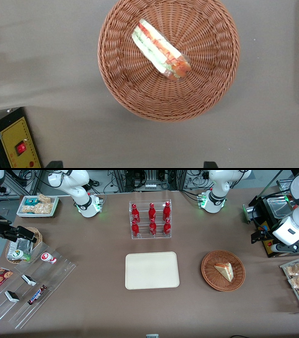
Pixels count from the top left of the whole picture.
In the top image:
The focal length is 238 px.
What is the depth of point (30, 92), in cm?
58.5
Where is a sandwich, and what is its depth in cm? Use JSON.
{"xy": [160, 50], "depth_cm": 43.9}
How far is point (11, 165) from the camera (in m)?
0.51
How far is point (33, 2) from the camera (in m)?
0.53
